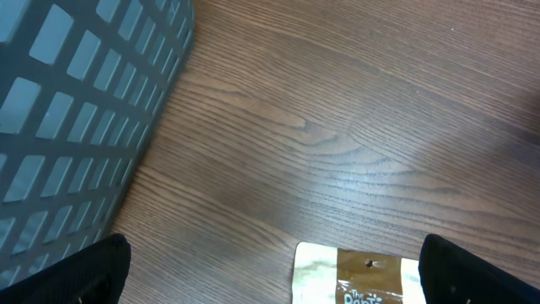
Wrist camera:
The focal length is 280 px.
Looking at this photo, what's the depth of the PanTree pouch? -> roughly 28.0 cm
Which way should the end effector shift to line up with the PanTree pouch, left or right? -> right
